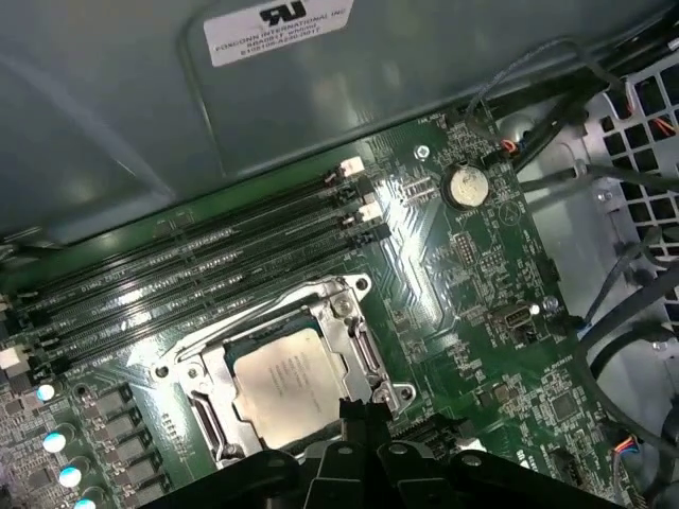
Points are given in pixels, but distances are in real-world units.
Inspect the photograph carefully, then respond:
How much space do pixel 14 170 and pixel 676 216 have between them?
0.899 feet

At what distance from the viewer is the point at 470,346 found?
0.21 m

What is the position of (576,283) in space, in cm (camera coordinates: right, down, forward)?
(13.4, 1.3, 23.5)

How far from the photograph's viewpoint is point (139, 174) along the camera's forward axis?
0.449 feet

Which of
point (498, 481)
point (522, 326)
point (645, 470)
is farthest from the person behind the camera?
point (645, 470)

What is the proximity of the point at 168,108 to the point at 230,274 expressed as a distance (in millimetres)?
97

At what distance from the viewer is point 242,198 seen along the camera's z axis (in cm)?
18.7

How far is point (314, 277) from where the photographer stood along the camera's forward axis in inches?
7.56

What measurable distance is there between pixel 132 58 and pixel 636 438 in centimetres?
28.0

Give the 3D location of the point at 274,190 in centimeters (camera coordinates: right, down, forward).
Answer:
(-2.9, -3.1, 19.0)

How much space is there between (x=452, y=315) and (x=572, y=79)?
0.15 meters

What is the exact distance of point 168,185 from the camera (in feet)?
0.52

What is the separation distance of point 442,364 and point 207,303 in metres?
0.12

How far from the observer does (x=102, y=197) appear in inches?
5.87

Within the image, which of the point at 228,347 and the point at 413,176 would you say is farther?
the point at 413,176

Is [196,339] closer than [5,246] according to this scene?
No

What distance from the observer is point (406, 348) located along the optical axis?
0.20 meters

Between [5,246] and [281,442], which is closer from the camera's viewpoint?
[5,246]

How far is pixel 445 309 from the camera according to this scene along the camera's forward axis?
0.673 ft

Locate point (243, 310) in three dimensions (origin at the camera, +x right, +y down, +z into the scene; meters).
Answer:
(-0.042, 0.022, 0.185)

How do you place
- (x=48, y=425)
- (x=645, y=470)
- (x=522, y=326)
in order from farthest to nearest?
(x=645, y=470)
(x=522, y=326)
(x=48, y=425)

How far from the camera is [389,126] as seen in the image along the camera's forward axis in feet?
0.66

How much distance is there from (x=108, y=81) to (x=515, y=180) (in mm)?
191
